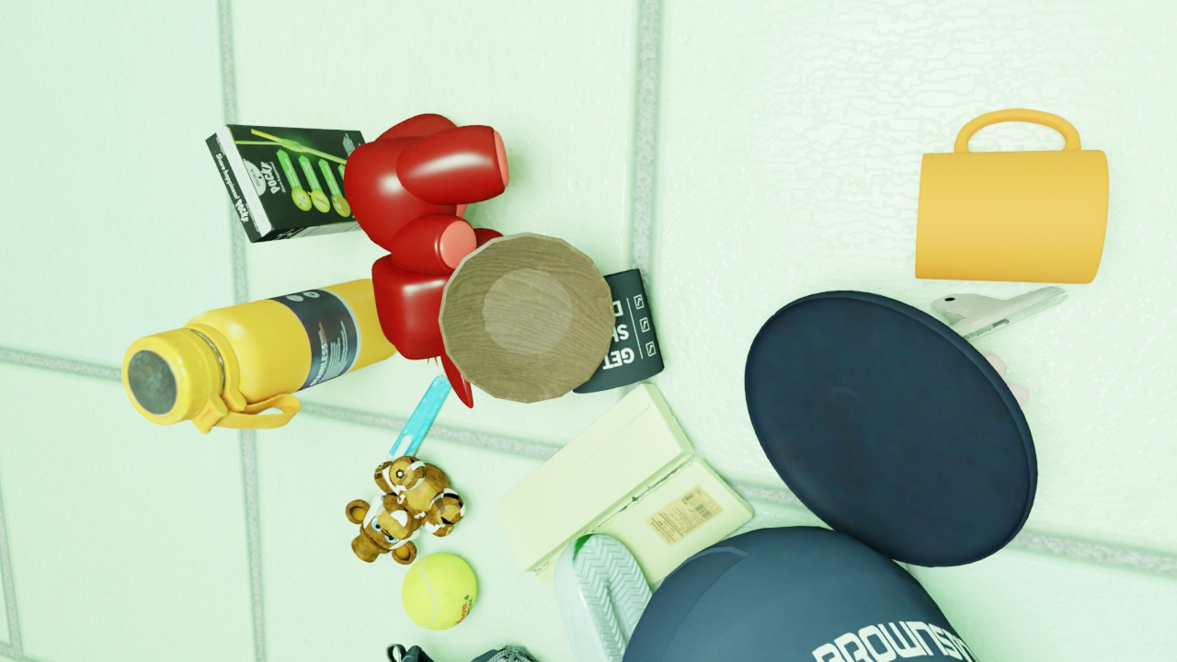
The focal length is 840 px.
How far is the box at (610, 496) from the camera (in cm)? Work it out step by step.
Edge pixels: (523, 569), (689, 438)
True size across the line of sight: about 16.8 cm
Size in the image = sqrt((689 - 523)^2 + (569 - 438)^2) = 211 px
Distance from the camera = focal length * true size / size in the image = 840 * 16.8 / 211 = 66.9 cm
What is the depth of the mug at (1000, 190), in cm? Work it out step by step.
Edge pixels: (918, 195), (1108, 195)
True size across the line of sight: about 11.5 cm
Size in the image = 1108 - 918 = 190 px
Distance from the camera = focal length * true size / size in the image = 840 * 11.5 / 190 = 50.8 cm
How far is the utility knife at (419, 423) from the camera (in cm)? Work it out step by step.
Edge pixels: (443, 375), (393, 460)
True size across the line of sight: about 8.8 cm
Size in the image = sqrt((443 - 393)^2 + (460 - 375)^2) = 99 px
Distance from the camera = focal length * true size / size in the image = 840 * 8.8 / 99 = 74.7 cm
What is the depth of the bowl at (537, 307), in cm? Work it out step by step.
Edge pixels: (438, 317), (614, 317)
True size across the line of sight: about 12.0 cm
Size in the image = 614 - 438 = 176 px
Distance from the camera = focal length * true size / size in the image = 840 * 12.0 / 176 = 57.3 cm
